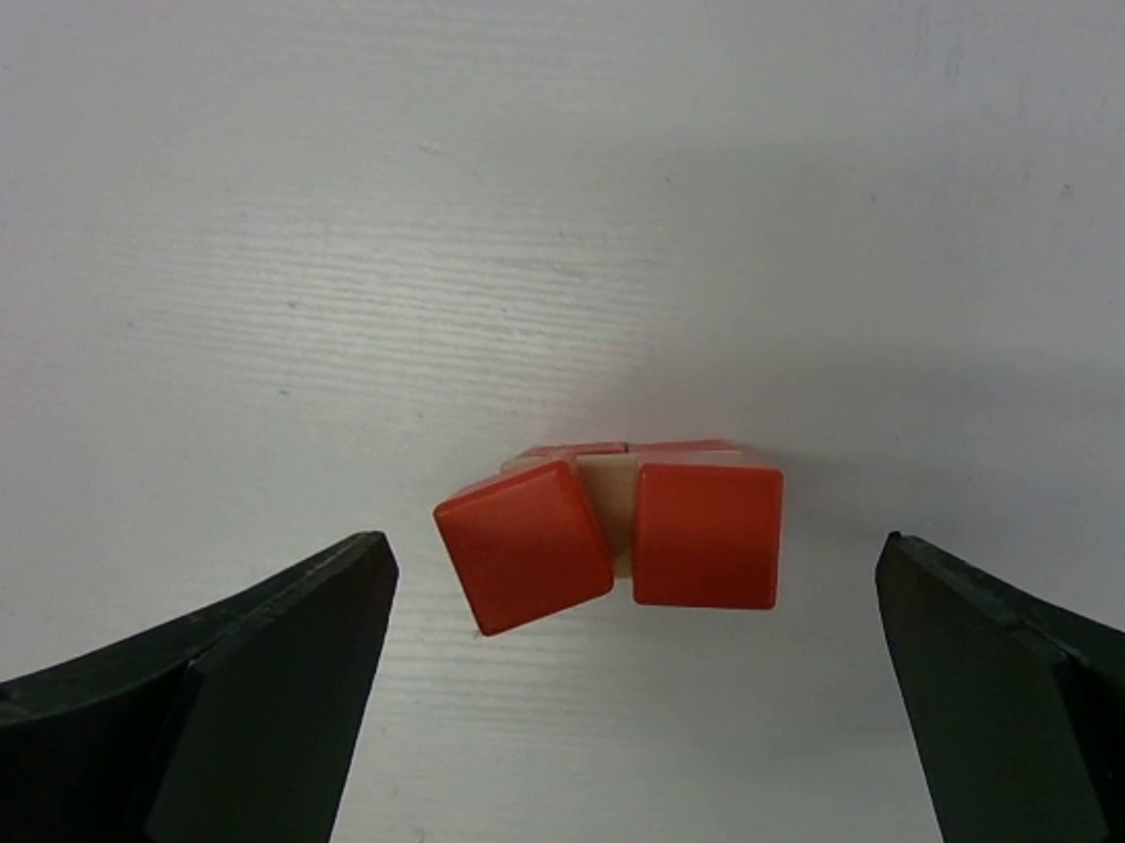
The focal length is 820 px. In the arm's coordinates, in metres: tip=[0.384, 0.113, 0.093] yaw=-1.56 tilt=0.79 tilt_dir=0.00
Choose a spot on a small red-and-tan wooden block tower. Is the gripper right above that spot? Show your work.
Small red-and-tan wooden block tower: at (606, 532)
Going straight down, the gripper lands at: (630, 537)
Error right in the image ≈ -0.004 m
Error up in the image ≈ 0.000 m
Image right, in the arm's axes = (cos(yaw), sin(yaw)) = (cos(-1.56), sin(-1.56)) = (0.011, -1.000)
Image up, in the arm's axes = (-sin(yaw), cos(yaw)) = (1.000, 0.011)
Move = error right × image right + error up × image up = -0.004 × (0.011, -1.000) + 0.000 × (1.000, 0.011) = (0.000, 0.004) m
Target = tip + move = (0.384, 0.113) + (0.000, 0.004) = (0.384, 0.117) m
Length of the move = √(0.000² + 0.004²) = 0.004 m
Lined up (within 0.02 m)? 0.004 < 0.02, so yes
